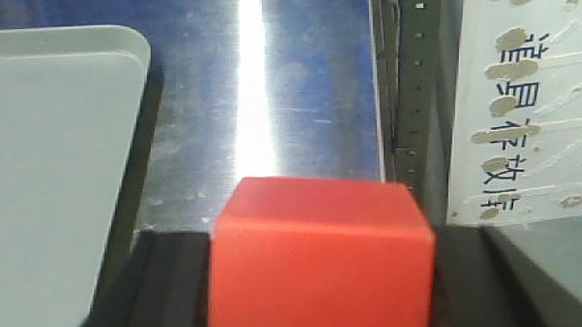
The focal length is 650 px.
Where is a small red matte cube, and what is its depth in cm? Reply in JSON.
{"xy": [319, 283], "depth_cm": 9.3}
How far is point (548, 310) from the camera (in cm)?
8.2
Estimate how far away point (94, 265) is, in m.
0.321
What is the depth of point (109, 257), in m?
0.324
